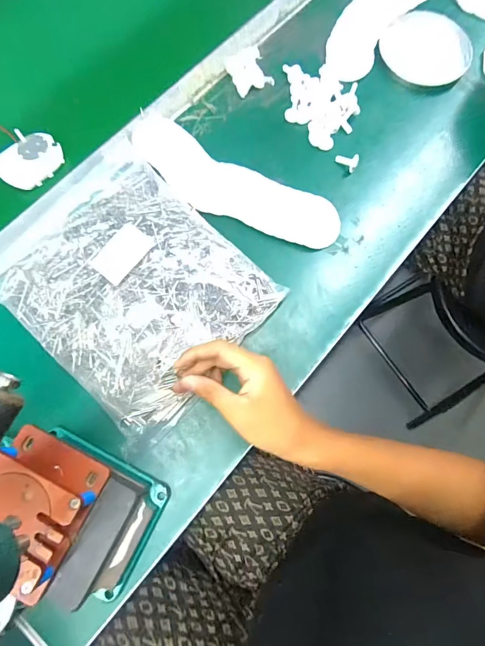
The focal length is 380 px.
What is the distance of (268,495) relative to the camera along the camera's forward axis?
0.548m

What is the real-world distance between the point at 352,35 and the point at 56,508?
66.9cm

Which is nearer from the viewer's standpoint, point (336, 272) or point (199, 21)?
point (336, 272)

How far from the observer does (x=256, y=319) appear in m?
0.423

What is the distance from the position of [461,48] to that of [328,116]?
0.772ft

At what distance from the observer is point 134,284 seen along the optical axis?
0.400 metres

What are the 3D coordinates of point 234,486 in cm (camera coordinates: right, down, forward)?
(-1.2, 23.7, 55.6)

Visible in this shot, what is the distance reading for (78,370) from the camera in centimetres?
40.2

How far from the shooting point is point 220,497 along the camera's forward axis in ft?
1.800

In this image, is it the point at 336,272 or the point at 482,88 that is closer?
the point at 336,272

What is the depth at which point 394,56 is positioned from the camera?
539 mm

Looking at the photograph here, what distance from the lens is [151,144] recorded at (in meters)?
0.489

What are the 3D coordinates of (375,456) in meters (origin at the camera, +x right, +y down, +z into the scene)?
(0.126, 0.126, 0.366)

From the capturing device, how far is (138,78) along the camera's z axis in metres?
0.621

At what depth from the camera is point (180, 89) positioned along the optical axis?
0.524 meters

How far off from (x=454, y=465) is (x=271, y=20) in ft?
2.046

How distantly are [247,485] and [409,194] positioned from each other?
454 millimetres

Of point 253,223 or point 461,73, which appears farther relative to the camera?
point 461,73

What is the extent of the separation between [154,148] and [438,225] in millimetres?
563

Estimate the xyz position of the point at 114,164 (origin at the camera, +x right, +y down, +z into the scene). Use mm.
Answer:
(-160, -198, 477)

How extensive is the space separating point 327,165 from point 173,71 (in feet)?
1.065

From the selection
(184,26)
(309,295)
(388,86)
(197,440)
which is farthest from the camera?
(184,26)

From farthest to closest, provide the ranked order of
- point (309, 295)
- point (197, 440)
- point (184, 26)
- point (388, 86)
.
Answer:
point (184, 26) > point (388, 86) > point (309, 295) > point (197, 440)
